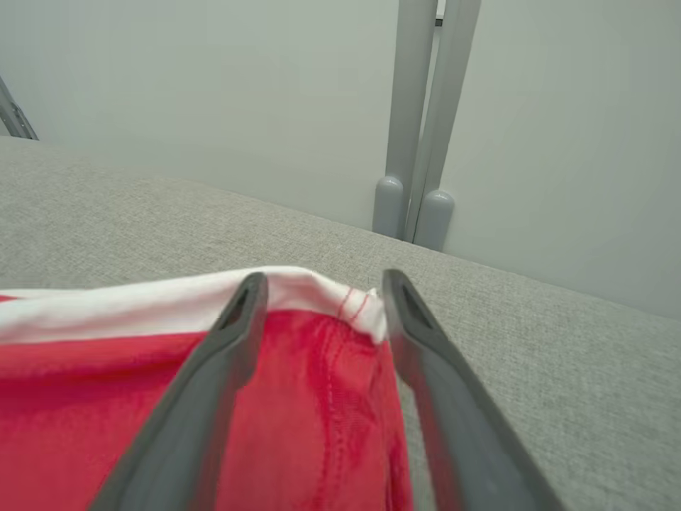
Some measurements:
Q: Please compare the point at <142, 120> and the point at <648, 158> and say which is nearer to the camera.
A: the point at <648, 158>
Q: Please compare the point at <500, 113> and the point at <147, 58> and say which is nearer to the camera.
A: the point at <500, 113>
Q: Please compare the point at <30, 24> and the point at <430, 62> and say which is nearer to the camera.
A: the point at <430, 62>
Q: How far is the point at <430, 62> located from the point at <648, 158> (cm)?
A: approx. 22.2 centimeters
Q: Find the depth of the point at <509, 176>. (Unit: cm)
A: approx. 39.7 centimeters
